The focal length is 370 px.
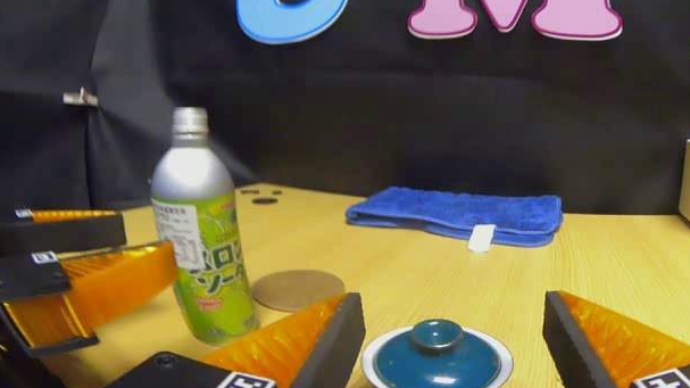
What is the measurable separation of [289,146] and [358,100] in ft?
0.744

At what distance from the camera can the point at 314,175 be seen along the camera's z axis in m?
0.868

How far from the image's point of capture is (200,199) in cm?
22.6

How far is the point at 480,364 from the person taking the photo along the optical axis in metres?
0.160

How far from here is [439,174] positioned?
28.45 inches

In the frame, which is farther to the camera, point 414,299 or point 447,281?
point 447,281

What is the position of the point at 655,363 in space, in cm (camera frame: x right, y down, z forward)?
(8.3, 6.4, 6.8)

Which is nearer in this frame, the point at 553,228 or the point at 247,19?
the point at 553,228

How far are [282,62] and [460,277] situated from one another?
24.97 inches

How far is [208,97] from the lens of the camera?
90.9cm

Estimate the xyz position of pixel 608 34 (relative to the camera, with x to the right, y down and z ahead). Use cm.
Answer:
(43.9, -30.6, 44.4)

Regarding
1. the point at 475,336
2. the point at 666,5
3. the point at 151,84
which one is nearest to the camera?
the point at 475,336

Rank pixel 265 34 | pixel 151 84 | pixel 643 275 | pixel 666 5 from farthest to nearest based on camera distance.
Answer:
pixel 151 84
pixel 265 34
pixel 666 5
pixel 643 275

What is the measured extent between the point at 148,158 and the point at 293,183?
1.357ft

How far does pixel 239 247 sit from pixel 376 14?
1.910 ft

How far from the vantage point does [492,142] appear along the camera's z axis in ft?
2.108

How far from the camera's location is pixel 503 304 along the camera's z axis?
0.332 m

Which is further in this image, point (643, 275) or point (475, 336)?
point (643, 275)

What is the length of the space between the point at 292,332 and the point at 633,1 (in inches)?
27.88

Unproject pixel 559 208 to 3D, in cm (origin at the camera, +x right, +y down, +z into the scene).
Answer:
(40.6, 4.4, 61.1)

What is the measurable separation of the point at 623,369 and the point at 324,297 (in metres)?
0.312

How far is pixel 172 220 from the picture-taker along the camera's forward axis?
0.222m

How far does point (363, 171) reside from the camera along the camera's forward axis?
80.1cm
